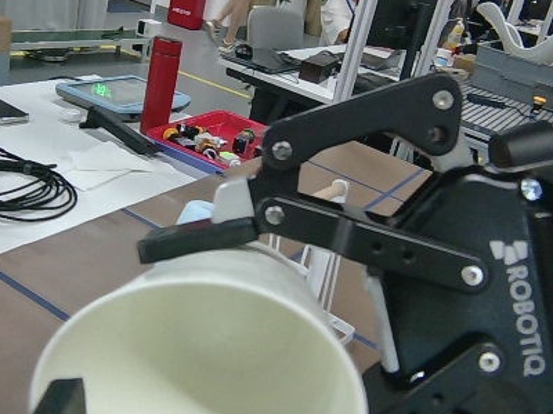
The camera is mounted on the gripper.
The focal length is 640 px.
in the picture how much farther away the spot at (38,316) is than the spot at (470,182)
I need it in m. No need to be exact.
~0.47 meters
I want to know how far the spot at (364,170) is from the camera. I need it in m. No need to be exact.
~1.32 meters
Estimate the camera's range to the spot at (530,188). I need it in m. No need to be exact.
~0.19 meters
Find the real distance, not the image one, between the spot at (242,229) and the spot at (364,170). I need it in m. No need to be exact.
~1.14 meters
What's the as-the-crow-flies distance from the spot at (33,351) to the spot at (38,316) in m? No need to be exact.
~0.05 meters
Which is closer: the spot at (242,229), the spot at (162,224)?
The spot at (242,229)
What's the straight distance from the spot at (162,224) over to the spot at (470,182) in m? No need to be exact.
~0.75 meters
